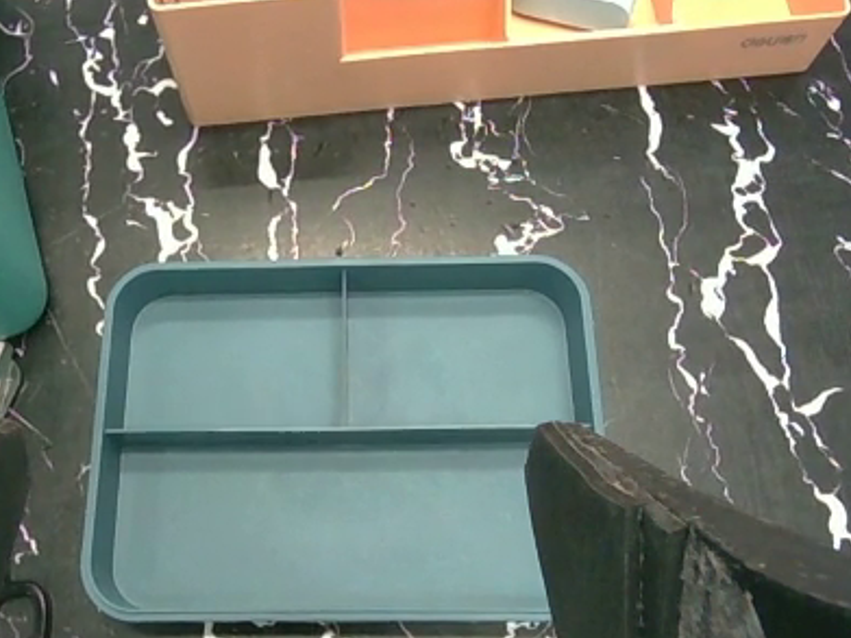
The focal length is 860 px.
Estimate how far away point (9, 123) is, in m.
0.450
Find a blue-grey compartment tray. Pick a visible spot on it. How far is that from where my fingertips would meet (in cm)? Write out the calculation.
Where the fingertips would meet: at (274, 437), depth ≈ 14.9 cm
Blue-grey compartment tray: at (312, 436), depth ≈ 37.8 cm
Forward = object depth - fingertip depth = 37.8 - 14.9 = 22.9 cm
Right of the fingertips ≈ 0.4 cm
Down from the fingertips ≈ 2.5 cm
Total distance = √(forward² + right² + down²) = √(22.9² + 0.4² + 2.5²) = 23.0 cm
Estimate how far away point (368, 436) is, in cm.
37.7
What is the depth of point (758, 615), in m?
0.075
